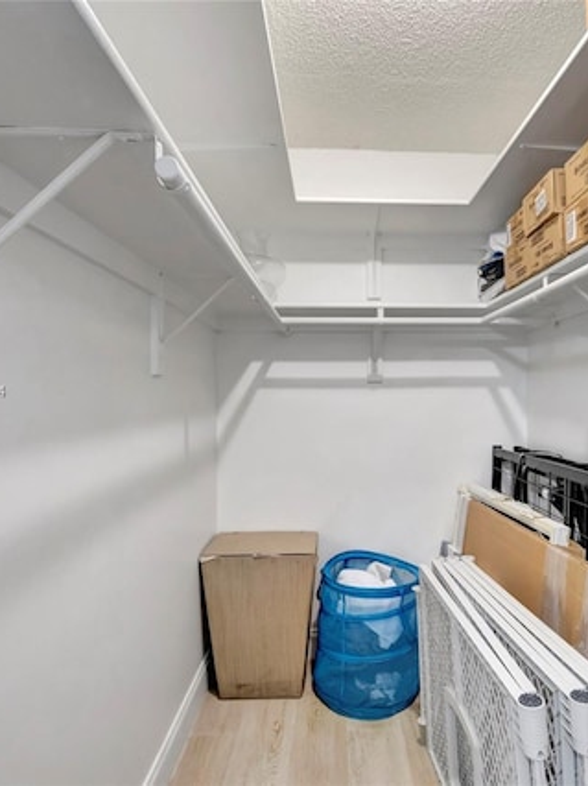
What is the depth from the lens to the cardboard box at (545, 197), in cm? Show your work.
Opposite edges: (562, 168), (526, 235)
Actual span across the line of sight: about 22.5 cm
Span in pixels = sqrt((562 - 526)^2 + (235 - 168)^2) = 76 px
Focal length: about 440 px
Distance from the camera = focal length * actual span / span in pixels = 440 * 22.5 / 76 = 130.3 cm
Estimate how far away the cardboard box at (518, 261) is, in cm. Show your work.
Opposite edges: (516, 241), (518, 285)
Actual span across the line of sight: about 15.4 cm
Span in pixels = sqrt((518 - 516)^2 + (285 - 241)^2) = 44 px
Distance from the camera = focal length * actual span / span in pixels = 440 * 15.4 / 44 = 154.0 cm
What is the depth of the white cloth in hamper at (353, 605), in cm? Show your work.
Opposite edges: (367, 566), (389, 648)
Actual span across the line of sight: about 34.7 cm
Span in pixels = sqrt((389 - 367)^2 + (648 - 566)^2) = 85 px
Distance from the camera = focal length * actual span / span in pixels = 440 * 34.7 / 85 = 179.6 cm
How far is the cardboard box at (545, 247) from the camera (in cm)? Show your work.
Opposite edges: (559, 214), (535, 273)
Actual span across the line of sight: about 19.3 cm
Span in pixels = sqrt((559 - 535)^2 + (273 - 214)^2) = 64 px
Distance from the camera = focal length * actual span / span in pixels = 440 * 19.3 / 64 = 132.7 cm
